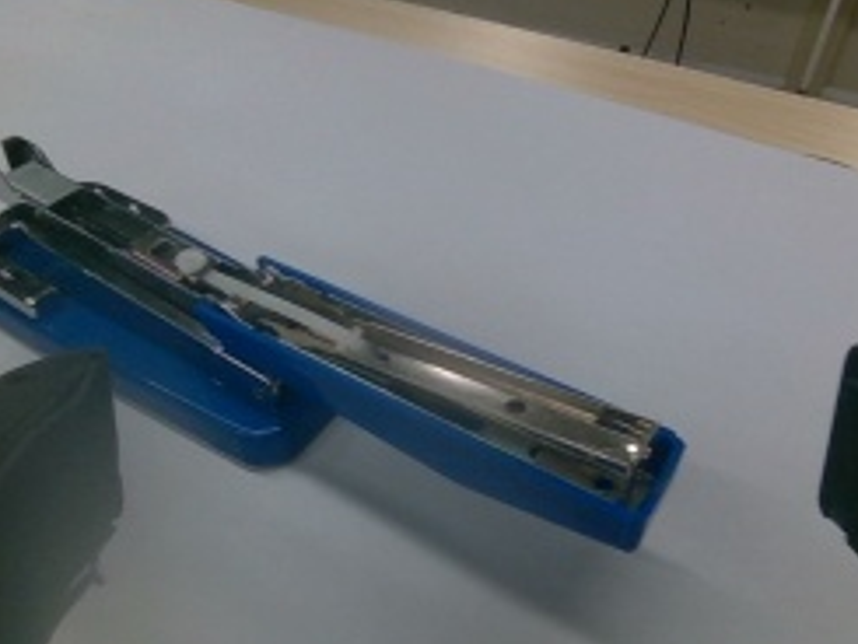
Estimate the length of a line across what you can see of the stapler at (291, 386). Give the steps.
Physical size ~ 4.8 cm
Edges: (255, 468), (335, 289)
Apparent size = sqrt((335 - 255)**2 + (468 - 289)**2) = 196 px
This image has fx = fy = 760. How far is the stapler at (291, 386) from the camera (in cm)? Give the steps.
Depth = focal length * physical size / apparent size = 760 * 4.8 / 196 = 18.6 cm
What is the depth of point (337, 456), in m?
0.190
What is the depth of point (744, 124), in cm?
35.8
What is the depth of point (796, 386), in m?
0.206
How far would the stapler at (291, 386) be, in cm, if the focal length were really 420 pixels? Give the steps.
Depth = focal length * physical size / apparent size = 420 * 4.8 / 196 = 10.3 cm
